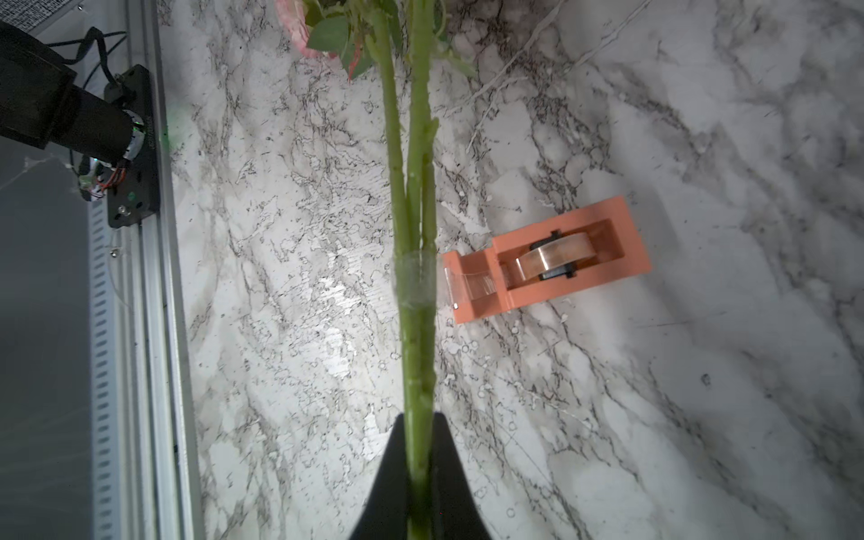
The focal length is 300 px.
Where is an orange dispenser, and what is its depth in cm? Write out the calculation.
Location: (580, 250)
Edge pixels: (447, 286), (637, 232)
Apparent span = √((637 − 447)² + (286 − 232)²) = 198 px
Physical span ≈ 11.3 cm
Distance from the camera = focal length × physical span / apparent span = 300 × 11.3 / 198 = 17.1 cm
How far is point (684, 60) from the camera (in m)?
0.23
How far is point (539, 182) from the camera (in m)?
0.25
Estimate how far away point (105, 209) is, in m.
0.38
